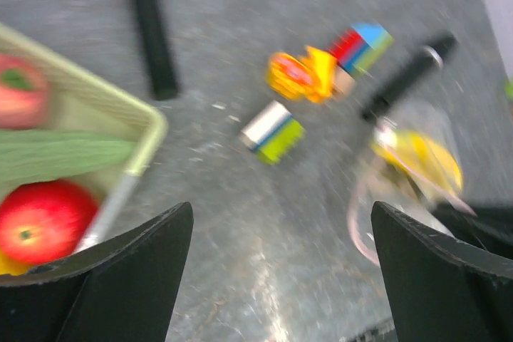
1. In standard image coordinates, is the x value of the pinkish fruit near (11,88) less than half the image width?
yes
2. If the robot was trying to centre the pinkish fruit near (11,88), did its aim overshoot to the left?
no
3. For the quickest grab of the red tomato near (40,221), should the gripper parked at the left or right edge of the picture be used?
left
